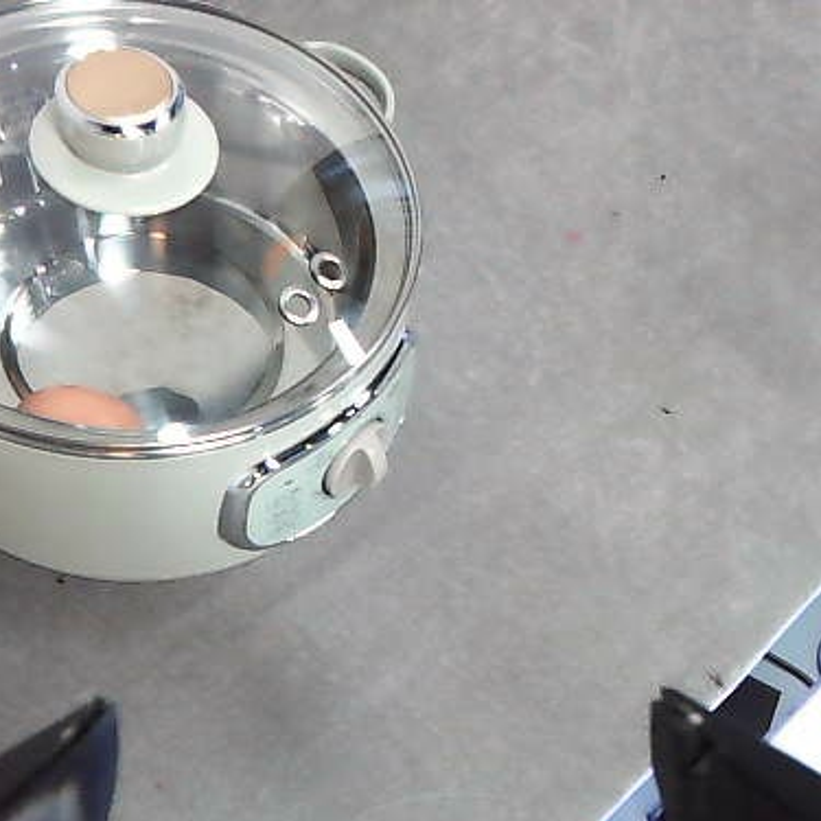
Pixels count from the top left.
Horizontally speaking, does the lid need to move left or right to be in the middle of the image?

Right.

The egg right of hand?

No.

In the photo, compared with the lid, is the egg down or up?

Down.

